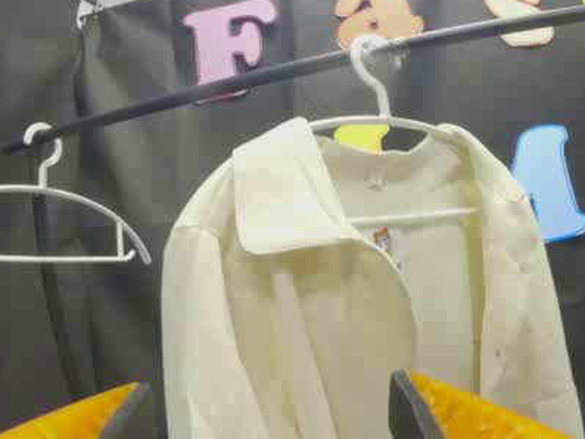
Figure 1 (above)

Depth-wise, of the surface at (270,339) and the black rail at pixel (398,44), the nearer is the surface at (270,339).
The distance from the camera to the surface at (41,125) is 57.3 cm.
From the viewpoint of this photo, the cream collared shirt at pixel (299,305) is 37.5 cm away.
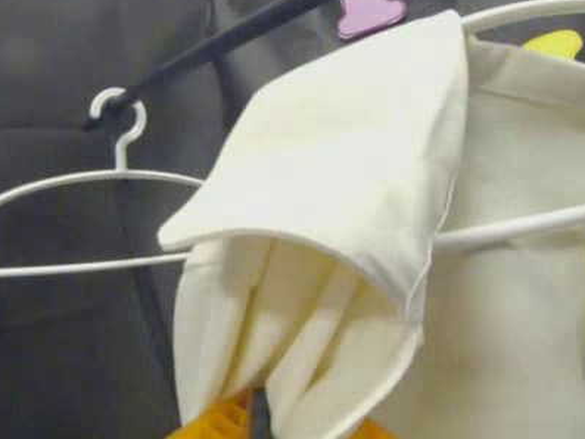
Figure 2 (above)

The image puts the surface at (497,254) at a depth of 19.1 cm.
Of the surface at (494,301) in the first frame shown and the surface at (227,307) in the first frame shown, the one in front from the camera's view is the surface at (227,307) in the first frame shown.
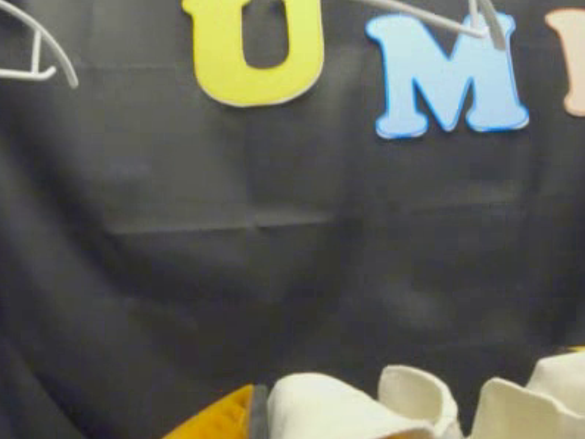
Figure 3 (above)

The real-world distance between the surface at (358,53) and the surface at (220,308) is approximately 65.6 cm.
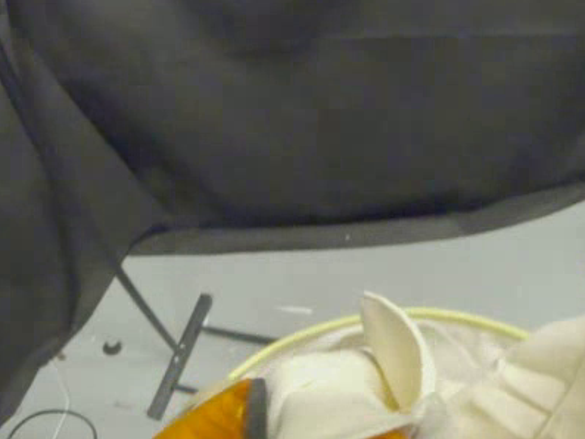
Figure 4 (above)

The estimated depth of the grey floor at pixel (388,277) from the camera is 107.7 cm.
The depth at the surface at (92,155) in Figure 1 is 122.3 cm.
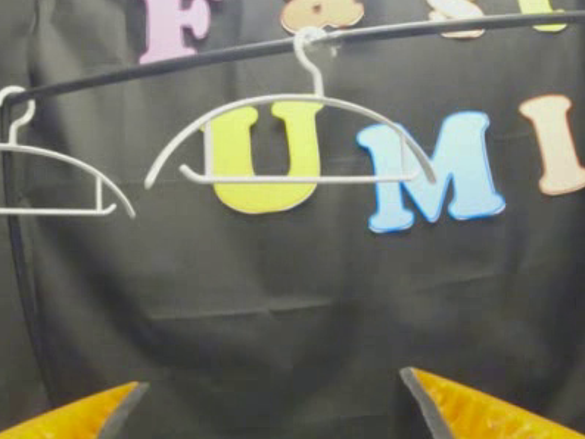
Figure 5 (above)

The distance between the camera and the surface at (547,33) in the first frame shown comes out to 101.1 cm.
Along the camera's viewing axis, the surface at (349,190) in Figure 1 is 44.4 cm out.
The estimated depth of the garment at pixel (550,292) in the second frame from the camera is 18.9 cm.
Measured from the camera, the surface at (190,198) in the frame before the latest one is 114.1 cm away.
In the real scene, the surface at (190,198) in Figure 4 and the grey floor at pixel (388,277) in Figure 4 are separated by 52.2 cm, point to point.
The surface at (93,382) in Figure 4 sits 96.0 cm from the camera.
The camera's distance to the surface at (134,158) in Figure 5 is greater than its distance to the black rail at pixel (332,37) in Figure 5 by 64.3 cm.
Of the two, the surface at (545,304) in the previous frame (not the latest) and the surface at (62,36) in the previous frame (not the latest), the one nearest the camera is the surface at (62,36) in the previous frame (not the latest).
